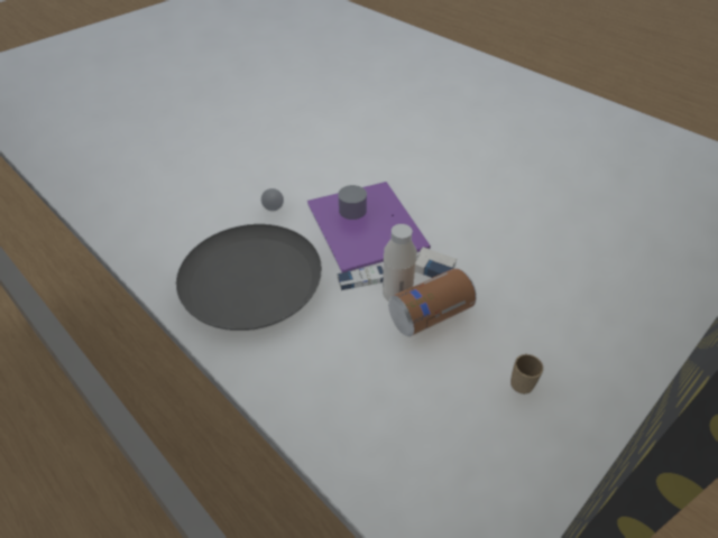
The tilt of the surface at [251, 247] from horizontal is 0°.
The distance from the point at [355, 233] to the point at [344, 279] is 118 mm.
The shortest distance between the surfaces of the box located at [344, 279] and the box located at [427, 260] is 49 mm.
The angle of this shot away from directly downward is 44°.
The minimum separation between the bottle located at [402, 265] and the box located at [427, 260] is 30 mm.
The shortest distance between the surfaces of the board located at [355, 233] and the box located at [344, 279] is 10 mm.
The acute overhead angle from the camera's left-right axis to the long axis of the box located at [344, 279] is 14°.
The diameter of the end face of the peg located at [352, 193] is 52 mm.
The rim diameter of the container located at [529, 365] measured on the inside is 34 mm.
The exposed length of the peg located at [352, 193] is 39 mm.
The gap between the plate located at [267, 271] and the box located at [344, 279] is 27 mm.
